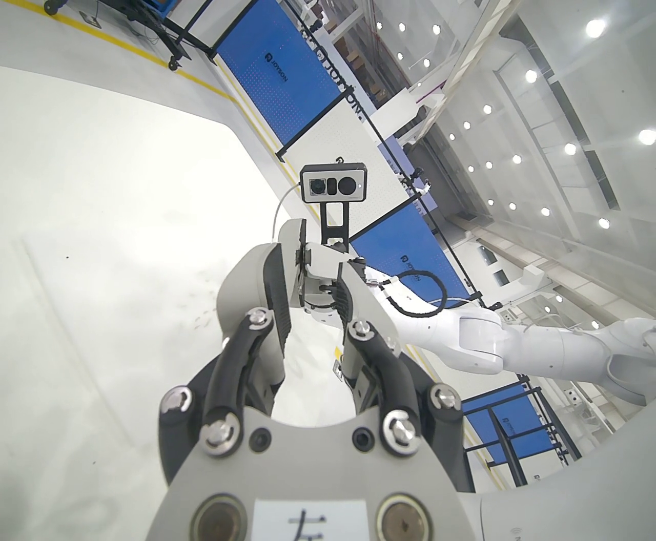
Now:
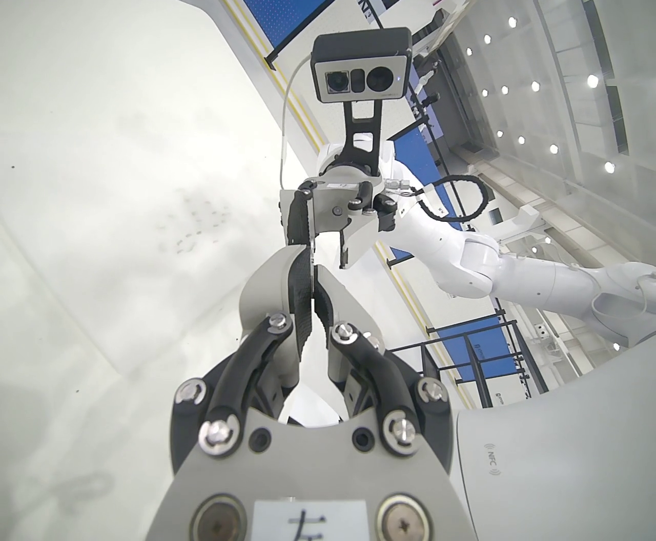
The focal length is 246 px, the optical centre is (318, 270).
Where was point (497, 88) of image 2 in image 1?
[481, 164]
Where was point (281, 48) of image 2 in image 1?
[289, 145]
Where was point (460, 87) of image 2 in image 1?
[447, 166]
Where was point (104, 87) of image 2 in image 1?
[146, 190]
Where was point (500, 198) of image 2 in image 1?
[502, 260]
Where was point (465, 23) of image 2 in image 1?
[445, 115]
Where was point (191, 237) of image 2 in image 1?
[207, 314]
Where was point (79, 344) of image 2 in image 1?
[98, 414]
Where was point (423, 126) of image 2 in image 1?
[417, 201]
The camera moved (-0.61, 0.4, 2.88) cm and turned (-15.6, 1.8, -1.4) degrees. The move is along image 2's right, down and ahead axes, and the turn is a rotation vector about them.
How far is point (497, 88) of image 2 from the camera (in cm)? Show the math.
Same point in image 1: (481, 164)
Lens distortion: too large to triangulate
Depth ≈ 479.9 cm
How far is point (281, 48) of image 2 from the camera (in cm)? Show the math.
Same point in image 1: (289, 145)
Lens distortion: too large to triangulate
Depth ≈ 239.2 cm
